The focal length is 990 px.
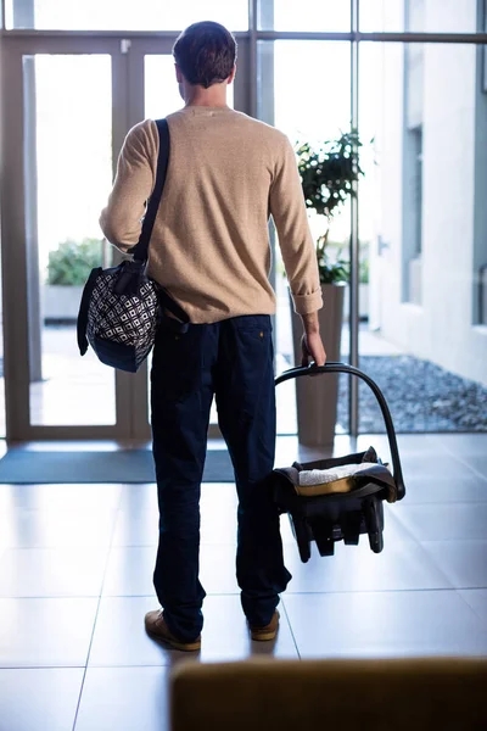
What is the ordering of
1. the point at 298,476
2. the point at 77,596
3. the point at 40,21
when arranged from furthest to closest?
the point at 40,21, the point at 77,596, the point at 298,476

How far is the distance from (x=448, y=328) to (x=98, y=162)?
7.83ft

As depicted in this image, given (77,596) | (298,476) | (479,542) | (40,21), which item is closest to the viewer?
(298,476)

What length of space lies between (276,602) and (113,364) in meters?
0.85

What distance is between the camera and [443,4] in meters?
6.03

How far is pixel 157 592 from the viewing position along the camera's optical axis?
9.18ft

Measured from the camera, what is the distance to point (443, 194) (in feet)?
20.1

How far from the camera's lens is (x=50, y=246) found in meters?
5.96

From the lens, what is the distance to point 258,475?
2.69 metres

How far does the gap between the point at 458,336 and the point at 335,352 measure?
0.85m

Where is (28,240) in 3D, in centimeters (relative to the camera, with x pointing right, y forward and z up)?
(-129, 594, 75)

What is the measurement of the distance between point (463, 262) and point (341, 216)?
831 mm

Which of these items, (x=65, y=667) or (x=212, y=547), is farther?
(x=212, y=547)

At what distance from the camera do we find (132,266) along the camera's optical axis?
253cm

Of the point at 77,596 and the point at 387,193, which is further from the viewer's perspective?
the point at 387,193

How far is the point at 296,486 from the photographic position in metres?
2.49

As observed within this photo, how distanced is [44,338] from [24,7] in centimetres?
196

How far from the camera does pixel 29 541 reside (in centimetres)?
383

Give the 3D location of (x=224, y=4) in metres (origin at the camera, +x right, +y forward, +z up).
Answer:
(-0.11, 5.96, 2.17)

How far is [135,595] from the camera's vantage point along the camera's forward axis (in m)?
3.21

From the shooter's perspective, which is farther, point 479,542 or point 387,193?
point 387,193

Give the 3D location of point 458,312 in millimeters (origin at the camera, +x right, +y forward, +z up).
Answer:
(1343, 6184, 331)

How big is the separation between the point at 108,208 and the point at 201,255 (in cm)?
27
